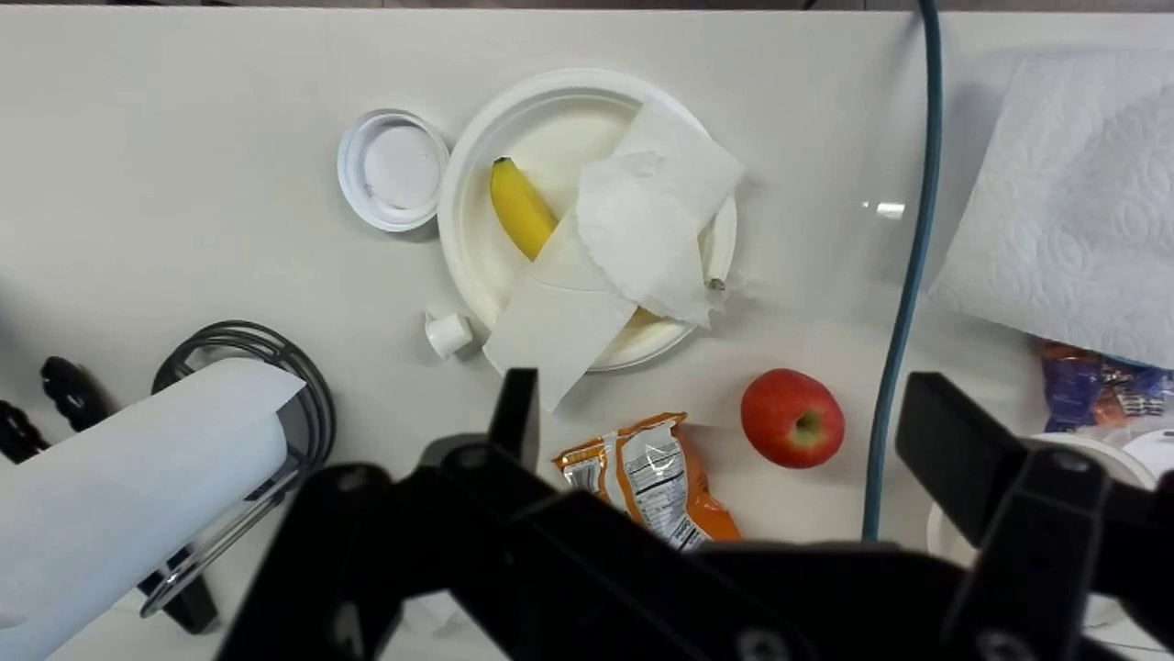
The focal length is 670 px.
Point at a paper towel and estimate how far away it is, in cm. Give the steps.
Location: (1074, 202)
Edge pixels: (1051, 59), (1051, 340)
Apparent size = 340 - 59 = 281 px
True size ≈ 17.0 cm
Depth = focal length * true size / apparent size = 670 * 17.0 / 281 = 40.5 cm
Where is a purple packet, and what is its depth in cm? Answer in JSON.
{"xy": [1068, 385], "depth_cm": 48.0}
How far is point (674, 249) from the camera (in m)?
0.485
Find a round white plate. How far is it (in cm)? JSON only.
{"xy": [550, 125], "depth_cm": 50.6}
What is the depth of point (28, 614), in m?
0.376
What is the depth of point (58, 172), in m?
0.588
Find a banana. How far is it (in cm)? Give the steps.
Location: (518, 208)
Edge pixels: (491, 168), (544, 244)
Apparent size = sqrt((544 - 491)^2 + (244 - 168)^2) = 93 px
True size ≈ 6.8 cm
Depth = focal length * true size / apparent size = 670 * 6.8 / 93 = 49.0 cm
